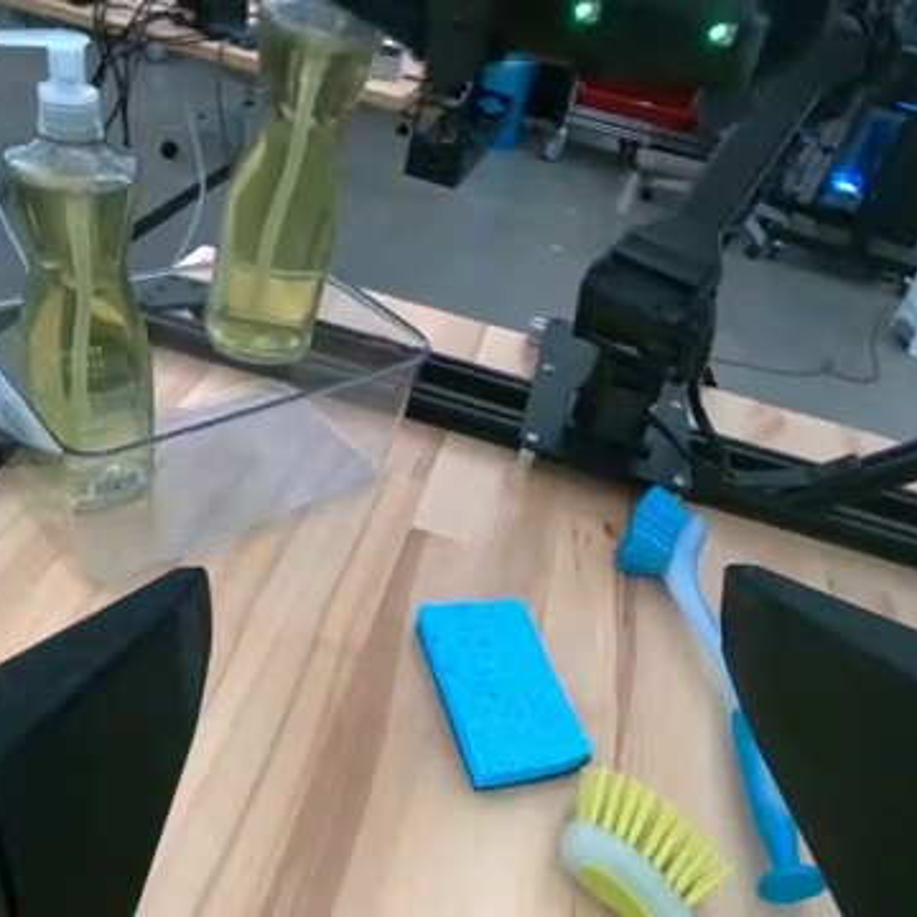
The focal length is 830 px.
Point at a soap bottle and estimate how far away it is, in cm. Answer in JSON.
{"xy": [317, 42], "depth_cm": 39.8}
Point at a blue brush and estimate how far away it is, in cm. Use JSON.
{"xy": [661, 548], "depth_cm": 51.7}
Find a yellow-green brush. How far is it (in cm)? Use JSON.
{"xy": [638, 857], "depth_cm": 34.1}
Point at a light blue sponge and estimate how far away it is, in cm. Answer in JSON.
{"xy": [513, 722], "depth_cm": 40.3}
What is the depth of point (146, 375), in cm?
46.0
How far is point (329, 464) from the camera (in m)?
0.514
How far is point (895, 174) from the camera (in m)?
3.420
